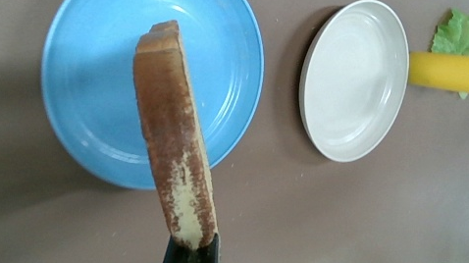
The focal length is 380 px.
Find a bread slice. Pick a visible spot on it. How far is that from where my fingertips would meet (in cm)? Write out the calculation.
Where the fingertips would meet: at (193, 254), depth ≈ 16.4 cm
Bread slice: at (171, 129), depth ≈ 11.5 cm
Forward = object depth - fingertip depth = 11.5 - 16.4 = -4.9 cm
Right of the fingertips ≈ -0.4 cm
Down from the fingertips ≈ -5.7 cm
Straight-line distance = √(forward² + right² + down²) = √((-4.9)² + (-0.4)² + (-5.7)²) = 7.5 cm
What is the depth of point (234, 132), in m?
0.382
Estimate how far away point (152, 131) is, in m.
0.116
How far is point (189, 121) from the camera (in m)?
0.116
